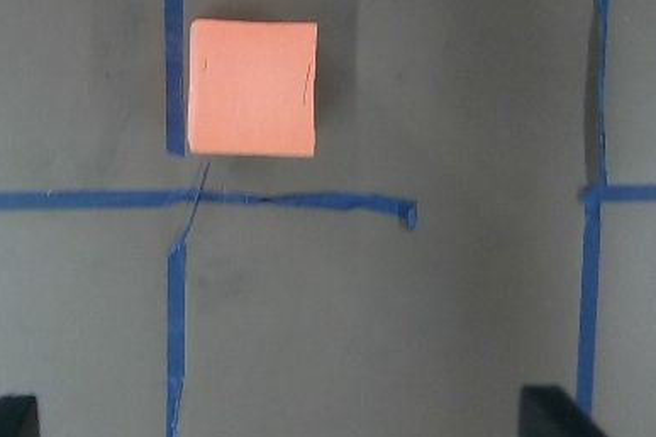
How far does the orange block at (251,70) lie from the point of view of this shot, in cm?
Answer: 37.5 cm
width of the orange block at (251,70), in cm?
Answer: 5.8 cm
